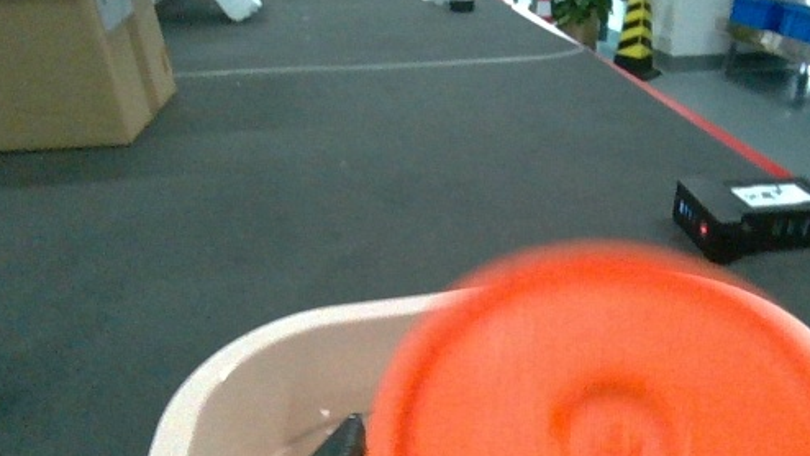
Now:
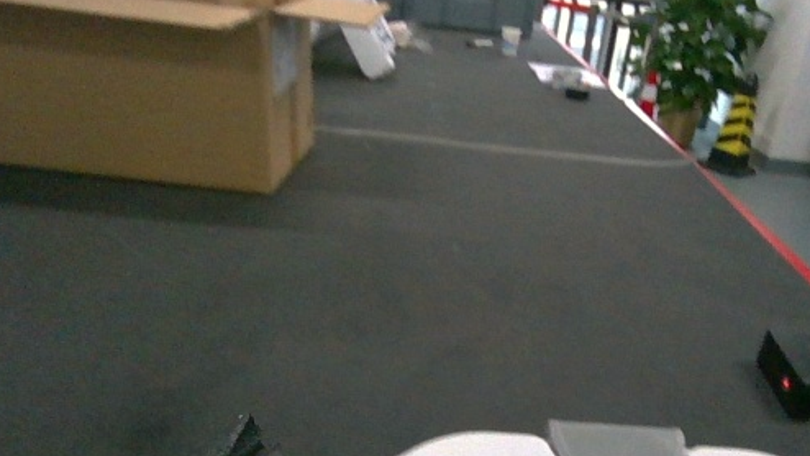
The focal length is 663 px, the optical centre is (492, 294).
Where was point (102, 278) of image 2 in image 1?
out of view
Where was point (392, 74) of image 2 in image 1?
[260, 14]
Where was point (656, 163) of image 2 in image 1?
[550, 56]
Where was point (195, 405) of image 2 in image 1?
[53, 365]
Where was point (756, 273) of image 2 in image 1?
[663, 138]
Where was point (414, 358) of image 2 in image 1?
[305, 275]
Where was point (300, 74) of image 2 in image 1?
[140, 9]
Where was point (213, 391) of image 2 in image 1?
[74, 346]
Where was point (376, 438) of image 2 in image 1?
hidden
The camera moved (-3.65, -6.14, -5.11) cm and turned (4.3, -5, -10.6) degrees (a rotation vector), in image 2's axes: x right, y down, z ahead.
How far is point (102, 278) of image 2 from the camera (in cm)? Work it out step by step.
Same point in image 1: out of view, so can't triangulate
Depth by eye ≈ 71.5 cm
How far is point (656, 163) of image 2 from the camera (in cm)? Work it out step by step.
Same point in image 1: (550, 56)
Lens distortion: small
With the camera's turn undone = (550, 56) rotated by (-4.3, 5, 10.6) degrees = (645, 127)
Shift in y = 127 − 163 = -36 px
Pixels from centre = 127 − 294 = -167 px
Depth = (focal length × move down − pixels from centre × move ahead) / shift = (663 × (-6.14) − (-167) × (-5.11)) / (-36) = (-4070.82 − 853.37) / (-36) = -4924.19 / (-36) = 136.8 cm
